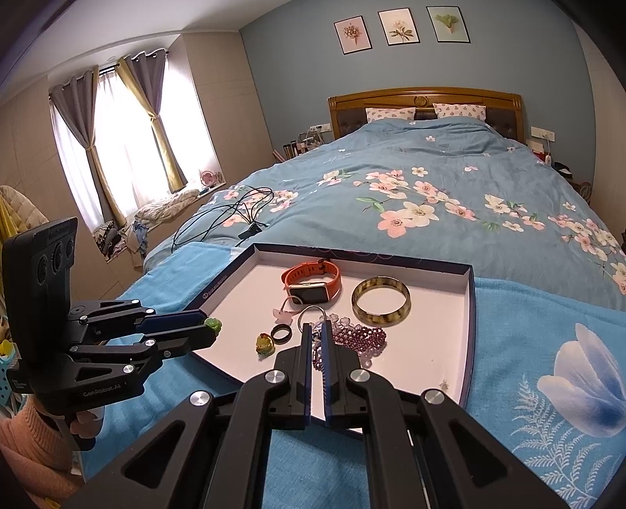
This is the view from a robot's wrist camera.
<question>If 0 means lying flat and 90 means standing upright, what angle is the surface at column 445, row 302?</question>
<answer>1 degree.</answer>
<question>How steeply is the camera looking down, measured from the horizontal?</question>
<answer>33 degrees.</answer>
